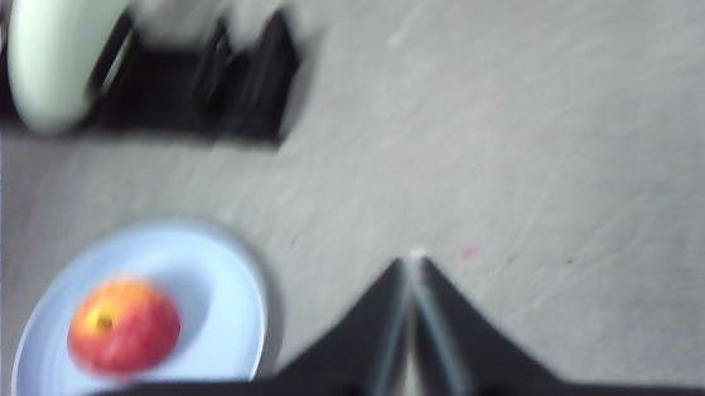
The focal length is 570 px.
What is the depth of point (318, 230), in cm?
52.6
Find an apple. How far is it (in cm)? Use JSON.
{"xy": [121, 327], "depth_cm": 41.4}
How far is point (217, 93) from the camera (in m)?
0.595
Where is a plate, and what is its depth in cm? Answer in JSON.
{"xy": [221, 303], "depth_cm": 49.0}
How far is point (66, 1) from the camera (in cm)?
47.9
